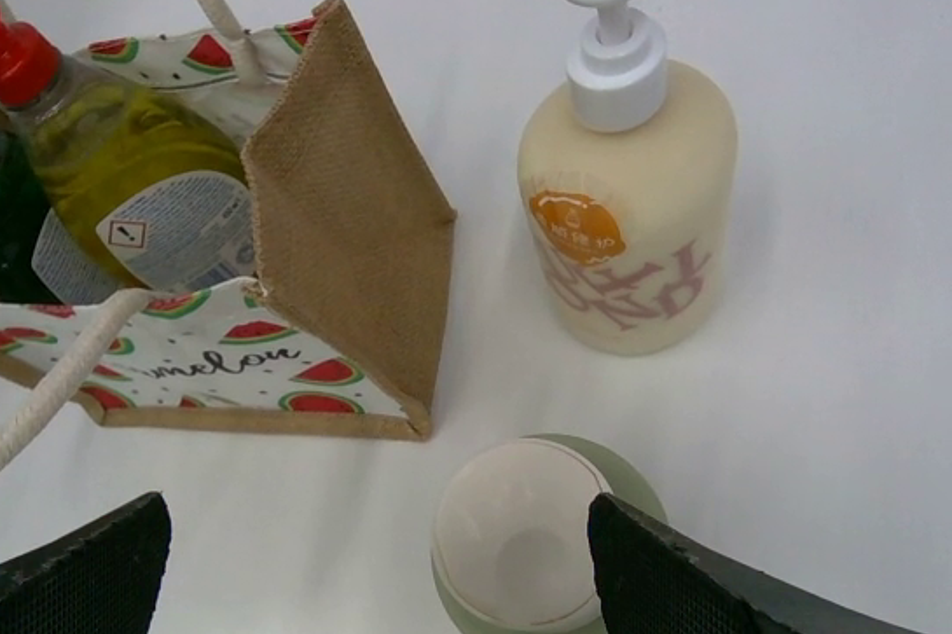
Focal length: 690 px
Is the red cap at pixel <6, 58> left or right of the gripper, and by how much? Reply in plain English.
The TCP must translate sideways to align with the red cap at pixel <6, 58>, by 13.7 centimetres left.
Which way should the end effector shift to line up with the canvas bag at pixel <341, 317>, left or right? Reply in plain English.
With the gripper as reference, the canvas bag at pixel <341, 317> sits to the left.
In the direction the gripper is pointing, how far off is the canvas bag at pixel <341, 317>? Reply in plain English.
Only counting the approach direction, the canvas bag at pixel <341, 317> is forward of the fingertip plane by 12.4 centimetres.
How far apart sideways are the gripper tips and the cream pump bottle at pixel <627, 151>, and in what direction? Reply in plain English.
Seen from the wrist camera, the cream pump bottle at pixel <627, 151> is offset from the fingertips by 8.1 centimetres right.
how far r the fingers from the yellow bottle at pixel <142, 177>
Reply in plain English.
The yellow bottle at pixel <142, 177> sits 22.2 centimetres from the gripper's fingertips.
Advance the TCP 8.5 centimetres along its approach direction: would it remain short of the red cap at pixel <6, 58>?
yes
